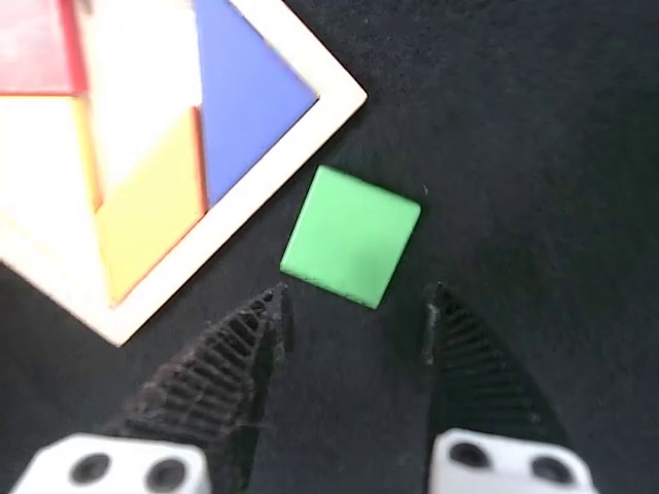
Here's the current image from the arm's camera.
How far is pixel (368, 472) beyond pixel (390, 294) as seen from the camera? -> 1.2 inches
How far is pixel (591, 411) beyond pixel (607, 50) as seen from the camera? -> 2.0 inches
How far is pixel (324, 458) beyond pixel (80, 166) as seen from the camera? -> 1.9 inches
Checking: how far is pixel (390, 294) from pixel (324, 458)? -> 3.2 inches
